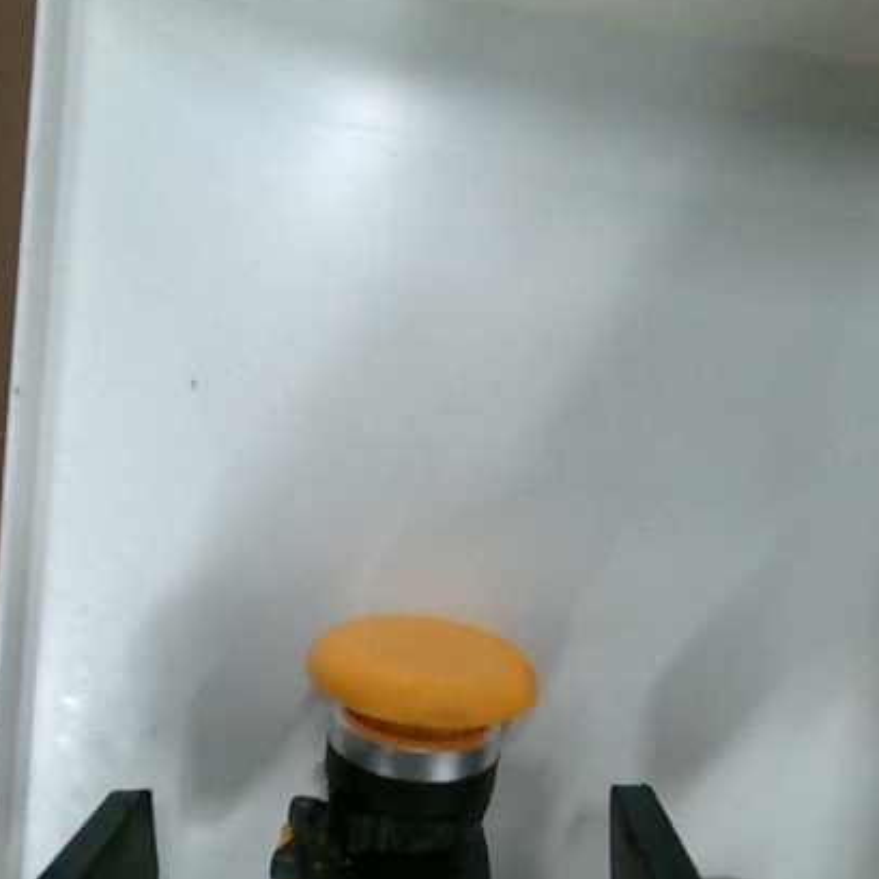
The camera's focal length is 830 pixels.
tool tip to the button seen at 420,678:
4 cm
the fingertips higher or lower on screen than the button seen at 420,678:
lower
